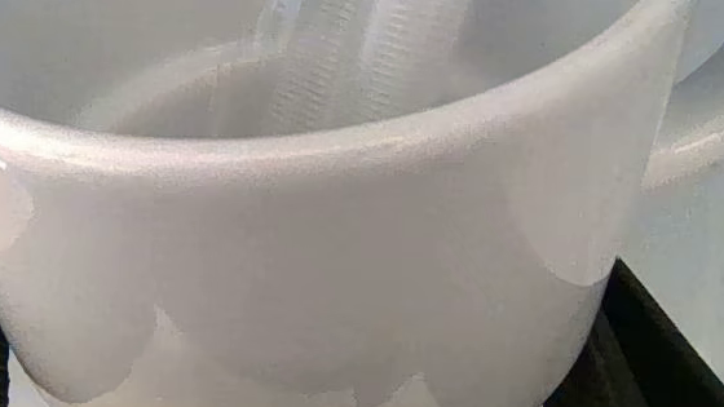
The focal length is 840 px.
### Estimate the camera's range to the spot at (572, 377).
It's 11.3 cm away.

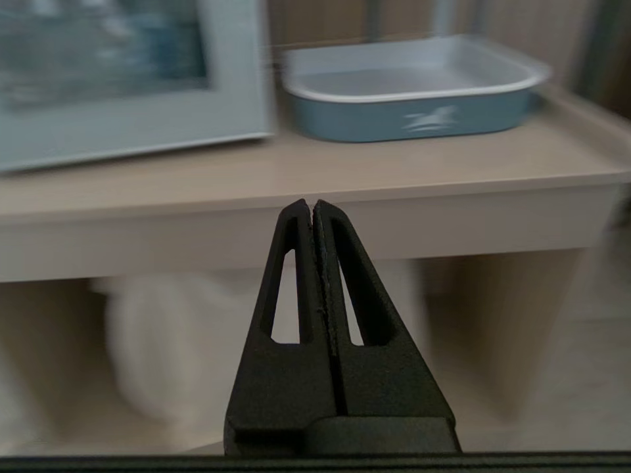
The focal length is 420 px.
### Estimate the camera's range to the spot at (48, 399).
It's 71.9 cm away.

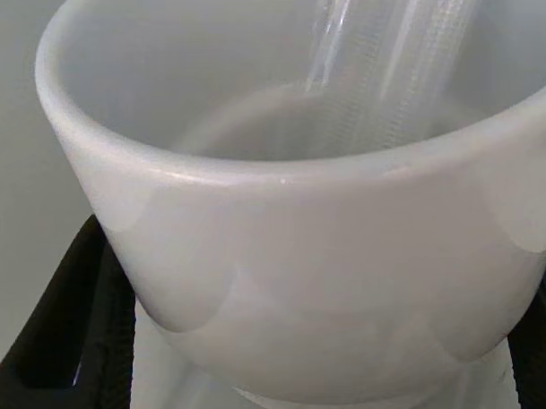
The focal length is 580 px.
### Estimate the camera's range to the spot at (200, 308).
It's 8.5 cm away.

